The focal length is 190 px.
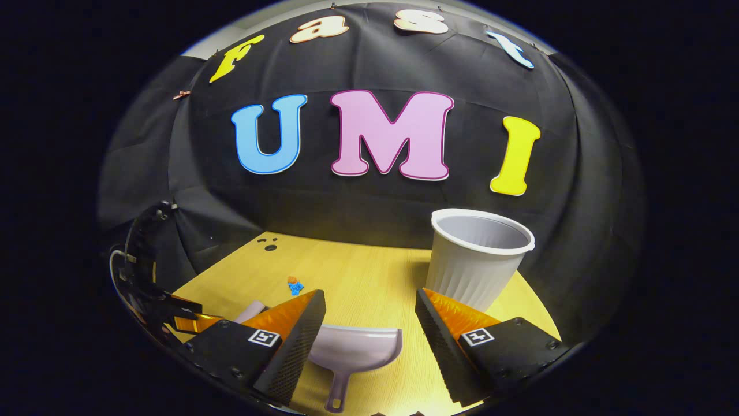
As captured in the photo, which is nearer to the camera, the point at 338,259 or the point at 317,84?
the point at 317,84

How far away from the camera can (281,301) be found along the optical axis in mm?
390

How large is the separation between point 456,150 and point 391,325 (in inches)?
21.36

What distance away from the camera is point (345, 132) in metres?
0.495

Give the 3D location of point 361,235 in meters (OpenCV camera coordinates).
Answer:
(-0.035, 0.095, 0.671)

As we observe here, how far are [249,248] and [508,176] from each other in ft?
3.254

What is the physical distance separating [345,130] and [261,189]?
1.389ft

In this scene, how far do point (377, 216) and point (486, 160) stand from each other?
1.348 feet

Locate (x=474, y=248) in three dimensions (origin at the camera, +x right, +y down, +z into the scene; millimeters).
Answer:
(155, 60, 239)

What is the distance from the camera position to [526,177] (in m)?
0.428

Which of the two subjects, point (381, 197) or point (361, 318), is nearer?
point (361, 318)

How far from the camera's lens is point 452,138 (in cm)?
44.7

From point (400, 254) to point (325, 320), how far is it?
380 mm

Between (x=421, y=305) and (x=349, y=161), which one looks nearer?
(x=421, y=305)

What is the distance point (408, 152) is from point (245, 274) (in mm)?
665

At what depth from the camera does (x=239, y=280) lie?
0.431 m

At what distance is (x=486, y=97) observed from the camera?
1.159ft

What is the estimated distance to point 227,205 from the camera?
26.34 inches

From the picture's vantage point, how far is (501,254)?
21.8cm

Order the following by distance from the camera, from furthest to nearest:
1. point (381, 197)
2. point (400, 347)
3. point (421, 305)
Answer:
point (381, 197), point (400, 347), point (421, 305)

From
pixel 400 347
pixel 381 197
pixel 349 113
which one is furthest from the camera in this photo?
pixel 381 197

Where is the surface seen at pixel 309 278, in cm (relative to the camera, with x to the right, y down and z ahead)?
(-18.4, 22.3, 50.1)

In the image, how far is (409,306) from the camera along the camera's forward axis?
0.399 metres
